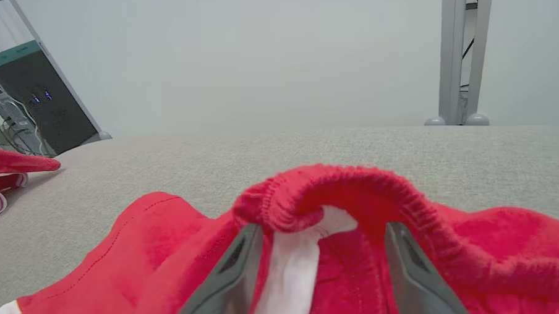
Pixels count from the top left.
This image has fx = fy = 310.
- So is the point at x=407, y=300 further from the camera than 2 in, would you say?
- yes
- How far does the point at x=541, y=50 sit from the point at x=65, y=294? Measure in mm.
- 639 mm
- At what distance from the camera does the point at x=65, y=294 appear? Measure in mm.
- 203 mm
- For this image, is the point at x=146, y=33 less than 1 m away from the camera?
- yes
